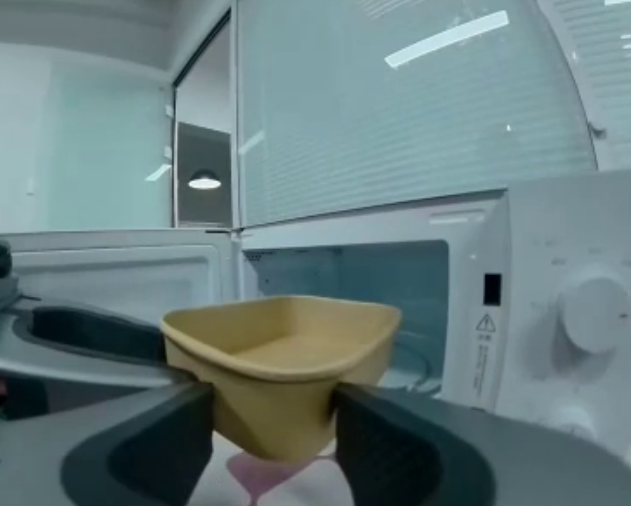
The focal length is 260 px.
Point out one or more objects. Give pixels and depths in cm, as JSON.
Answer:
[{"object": "container", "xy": [282, 357], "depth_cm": 15.3}]

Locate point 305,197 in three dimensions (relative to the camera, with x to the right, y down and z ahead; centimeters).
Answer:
(-3.0, -17.1, 79.5)

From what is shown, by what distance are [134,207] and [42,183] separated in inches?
23.61

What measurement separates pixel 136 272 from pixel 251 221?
0.716m

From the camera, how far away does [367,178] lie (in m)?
0.656

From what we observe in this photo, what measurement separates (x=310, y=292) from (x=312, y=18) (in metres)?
0.909

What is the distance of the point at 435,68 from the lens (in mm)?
518

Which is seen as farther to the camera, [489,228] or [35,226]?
[35,226]

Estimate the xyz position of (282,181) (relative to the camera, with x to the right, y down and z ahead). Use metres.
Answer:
(-0.107, -0.240, 0.858)

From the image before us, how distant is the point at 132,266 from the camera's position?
0.880 feet

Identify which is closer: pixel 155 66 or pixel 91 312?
pixel 91 312

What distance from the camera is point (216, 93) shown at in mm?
1624

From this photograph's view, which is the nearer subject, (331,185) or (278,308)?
(278,308)

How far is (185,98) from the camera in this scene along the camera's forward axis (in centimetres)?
168.1

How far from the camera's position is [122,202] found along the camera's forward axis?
4.518 feet

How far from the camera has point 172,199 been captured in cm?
161.5

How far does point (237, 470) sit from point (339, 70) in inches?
35.43

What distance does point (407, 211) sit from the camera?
0.691 feet
